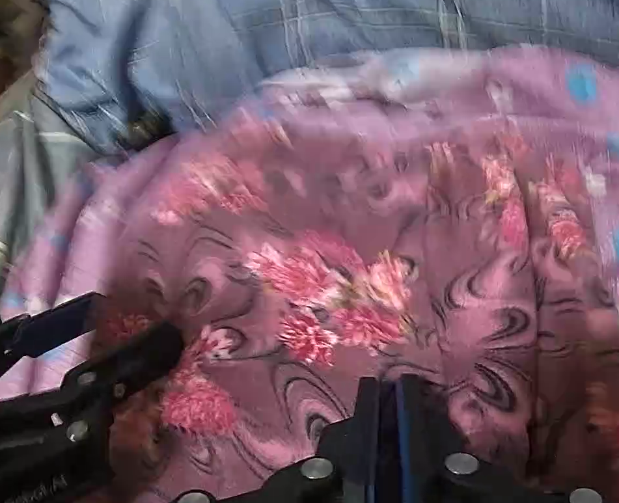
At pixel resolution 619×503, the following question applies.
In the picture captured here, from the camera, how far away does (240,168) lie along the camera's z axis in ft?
0.650

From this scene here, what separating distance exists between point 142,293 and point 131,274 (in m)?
0.013

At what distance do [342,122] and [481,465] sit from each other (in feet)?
0.828

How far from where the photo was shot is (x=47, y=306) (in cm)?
27.5

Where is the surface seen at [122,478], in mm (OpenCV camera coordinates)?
(-67, 73, 109)

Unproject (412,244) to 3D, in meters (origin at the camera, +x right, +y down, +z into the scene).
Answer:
(0.036, -0.002, 0.136)

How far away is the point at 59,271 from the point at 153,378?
23.9cm

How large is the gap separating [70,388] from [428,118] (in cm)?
24.6

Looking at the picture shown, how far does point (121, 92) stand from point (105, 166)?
9.2 cm

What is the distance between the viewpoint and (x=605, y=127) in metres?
0.169

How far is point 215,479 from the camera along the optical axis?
10.2 cm

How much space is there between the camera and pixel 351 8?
10.99 inches

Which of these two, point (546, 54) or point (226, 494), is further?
point (546, 54)

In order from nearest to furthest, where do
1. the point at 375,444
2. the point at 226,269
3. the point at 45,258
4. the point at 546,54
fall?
1. the point at 375,444
2. the point at 226,269
3. the point at 546,54
4. the point at 45,258

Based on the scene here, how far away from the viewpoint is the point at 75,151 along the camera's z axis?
43.5 centimetres

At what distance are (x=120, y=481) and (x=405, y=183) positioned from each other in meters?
0.156

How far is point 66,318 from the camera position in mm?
169

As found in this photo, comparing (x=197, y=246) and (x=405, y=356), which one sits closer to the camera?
(x=405, y=356)

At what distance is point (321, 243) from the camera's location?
0.151m

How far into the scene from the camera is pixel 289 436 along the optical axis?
0.107 m

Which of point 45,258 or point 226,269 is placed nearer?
point 226,269

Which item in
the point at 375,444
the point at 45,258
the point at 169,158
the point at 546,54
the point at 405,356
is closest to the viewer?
the point at 375,444

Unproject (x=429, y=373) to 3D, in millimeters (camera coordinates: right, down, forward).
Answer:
(33, 34, 104)
